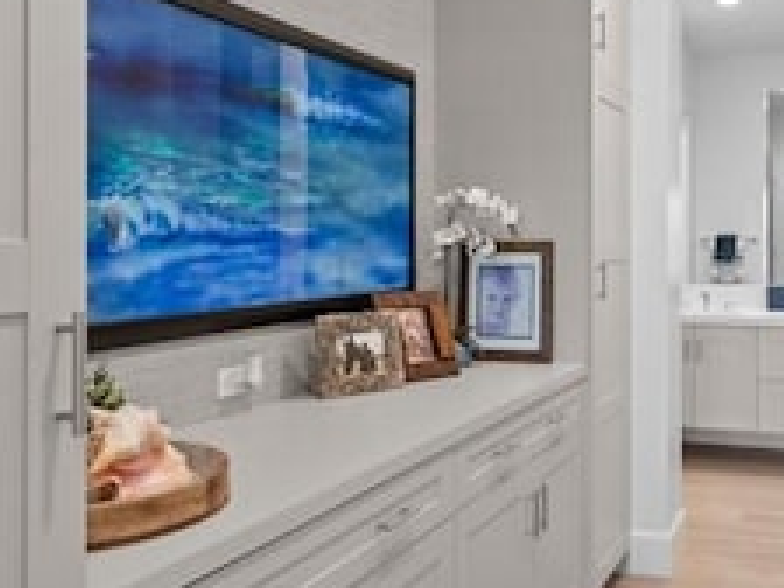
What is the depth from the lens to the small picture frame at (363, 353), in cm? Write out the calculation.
Edge pixels: (309, 353), (405, 353)
True size parallel to the image plane ≈ 24.7 cm
Apparent size = 405 - 309 = 96 px
Focal length ≈ 920 px
Distance = focal length × true size / apparent size = 920 × 24.7 / 96 = 236.7 cm
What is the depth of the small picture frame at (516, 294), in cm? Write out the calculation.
Edge pixels: (513, 240), (513, 359)
True size parallel to the image plane ≈ 38.6 cm
Apparent size = 359 - 240 = 119 px
Distance = focal length × true size / apparent size = 920 × 38.6 / 119 = 298.4 cm
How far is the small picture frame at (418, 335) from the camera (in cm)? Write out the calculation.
Edge pixels: (404, 290), (434, 378)
True size parallel to the image plane ≈ 26.8 cm
Apparent size = √((434 - 404)² + (378 - 290)²) = 93 px
Distance = focal length × true size / apparent size = 920 × 26.8 / 93 = 265.1 cm
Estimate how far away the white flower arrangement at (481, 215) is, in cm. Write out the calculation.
Edge pixels: (435, 219), (520, 219)
True size parallel to the image plane ≈ 28.2 cm
Apparent size = 520 - 435 = 85 px
Distance = focal length × true size / apparent size = 920 × 28.2 / 85 = 305.2 cm
